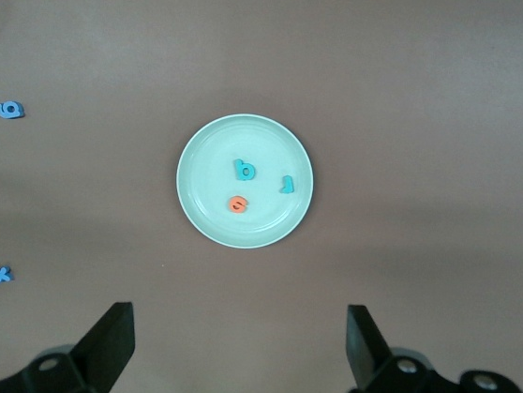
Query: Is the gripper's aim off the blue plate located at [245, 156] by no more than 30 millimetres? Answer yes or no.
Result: No
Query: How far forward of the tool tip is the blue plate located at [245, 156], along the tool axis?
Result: Approx. 385 millimetres
